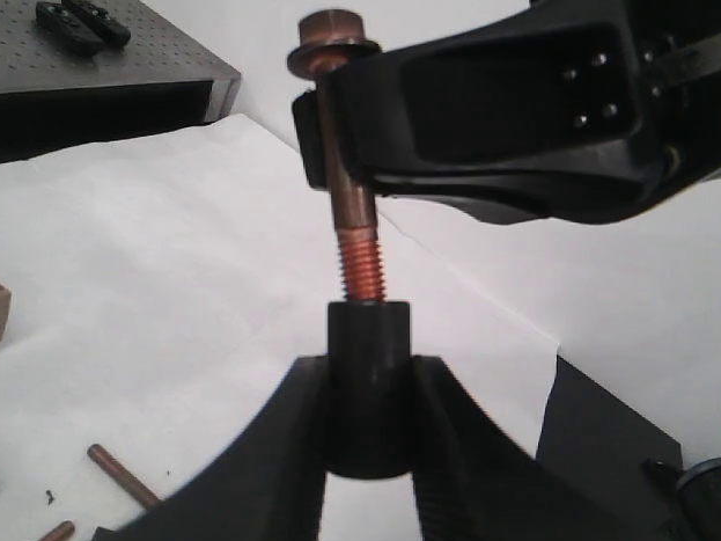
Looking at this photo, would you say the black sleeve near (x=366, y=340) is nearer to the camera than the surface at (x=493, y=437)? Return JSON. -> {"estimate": false}
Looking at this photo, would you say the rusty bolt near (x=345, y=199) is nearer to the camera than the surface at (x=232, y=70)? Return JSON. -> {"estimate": true}
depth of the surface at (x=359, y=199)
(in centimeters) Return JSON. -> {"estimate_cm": 11.8}
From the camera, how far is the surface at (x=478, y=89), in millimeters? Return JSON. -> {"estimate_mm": 116}
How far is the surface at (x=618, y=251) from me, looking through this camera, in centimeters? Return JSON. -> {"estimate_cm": 69.0}
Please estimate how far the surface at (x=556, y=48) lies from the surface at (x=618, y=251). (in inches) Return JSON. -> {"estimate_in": 24.8}
